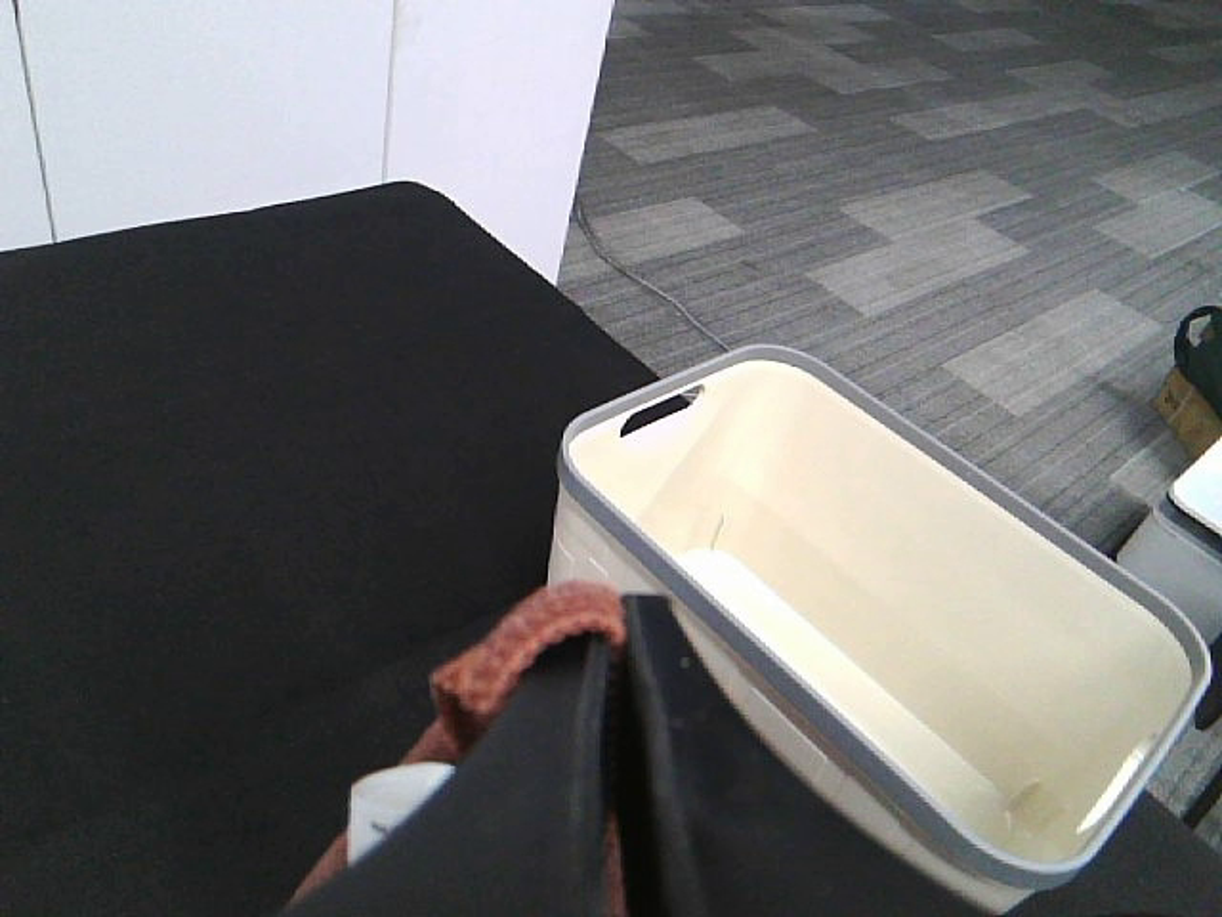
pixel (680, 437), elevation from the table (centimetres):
14.7
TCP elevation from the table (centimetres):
47.9
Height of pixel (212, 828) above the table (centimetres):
0.0
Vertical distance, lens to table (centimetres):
57.8
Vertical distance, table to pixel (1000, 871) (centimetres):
18.6
